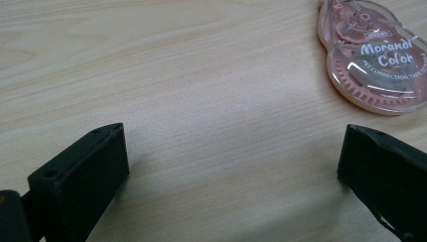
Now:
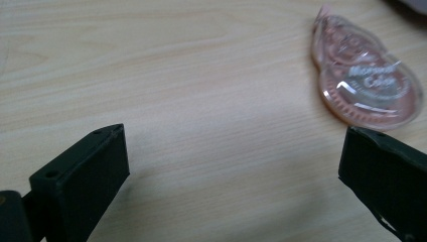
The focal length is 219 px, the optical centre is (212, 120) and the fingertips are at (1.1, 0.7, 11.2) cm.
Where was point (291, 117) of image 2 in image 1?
[297, 104]
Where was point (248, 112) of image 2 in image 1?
[249, 101]
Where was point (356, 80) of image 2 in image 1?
[367, 59]
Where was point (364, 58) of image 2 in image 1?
[376, 35]
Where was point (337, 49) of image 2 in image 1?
[346, 27]
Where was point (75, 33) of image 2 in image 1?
[63, 27]
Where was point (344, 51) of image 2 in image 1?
[353, 28]
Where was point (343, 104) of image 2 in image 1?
[354, 87]
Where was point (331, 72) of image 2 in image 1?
[340, 52]
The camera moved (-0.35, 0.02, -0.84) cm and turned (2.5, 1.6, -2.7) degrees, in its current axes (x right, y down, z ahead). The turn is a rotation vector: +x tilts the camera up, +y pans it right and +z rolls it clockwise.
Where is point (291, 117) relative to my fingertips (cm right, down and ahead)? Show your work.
Match in image 1: (297, 104)
Lens distortion: small
With the camera's turn undone = (297, 104) rotated by (-2.5, -1.6, 2.7) degrees = (290, 118)
Disparity in x = 290 - 291 = -1 px, too small to triangulate
Depth ~ 12.4 cm
Right of the camera = (x - centre x) * depth / focal length = (291 - 212) * 12.4 / 219 = 4.5 cm
Down from the camera = (y - centre y) * depth / focal length = (117 - 120) * 12.4 / 219 = -0.2 cm
From the fingertips = (right, down, depth) - fingertips = (4.5, -0.2, 12.4) - (1.1, 0.7, 11.2) = (3.4, -0.9, 1.2) cm
Between the fingers? maybe
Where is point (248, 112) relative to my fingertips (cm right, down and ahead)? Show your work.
Match in image 1: (249, 101)
Lens distortion: small
With the camera's turn undone = (249, 101) rotated by (-2.5, -1.6, 2.7) degrees = (243, 112)
Disparity in x = 243 - 248 = -5 px, too small to triangulate
Depth ~ 12.5 cm
Right of the camera = (x - centre x) * depth / focal length = (248 - 212) * 12.5 / 219 = 2.1 cm
Down from the camera = (y - centre y) * depth / focal length = (112 - 120) * 12.5 / 219 = -0.5 cm
From the fingertips = (right, down, depth) - fingertips = (2.1, -0.5, 12.5) - (1.1, 0.7, 11.2) = (1.0, -1.2, 1.3) cm
Between the fingers? no
